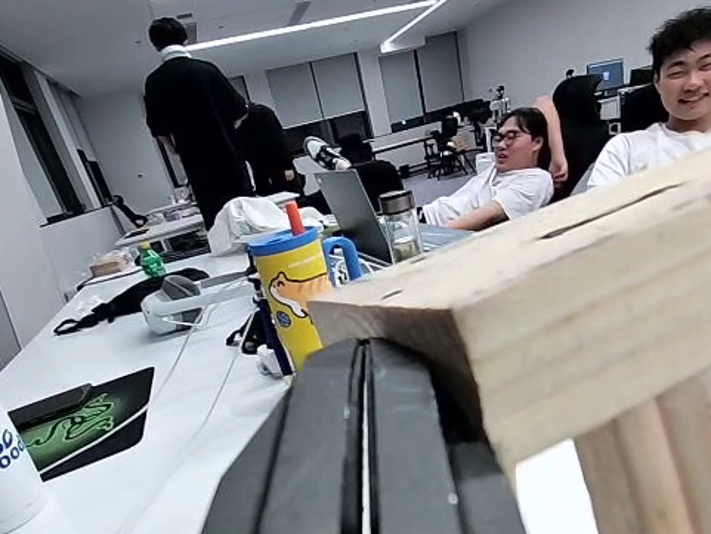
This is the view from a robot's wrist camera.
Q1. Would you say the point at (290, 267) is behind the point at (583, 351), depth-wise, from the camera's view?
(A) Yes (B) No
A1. (A) Yes

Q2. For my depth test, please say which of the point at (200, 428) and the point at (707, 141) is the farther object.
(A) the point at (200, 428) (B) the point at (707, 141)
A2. (B) the point at (707, 141)

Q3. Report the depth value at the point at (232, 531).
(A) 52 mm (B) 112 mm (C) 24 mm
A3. (A) 52 mm

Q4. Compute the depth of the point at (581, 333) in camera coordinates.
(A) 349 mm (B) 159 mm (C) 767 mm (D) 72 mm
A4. (D) 72 mm

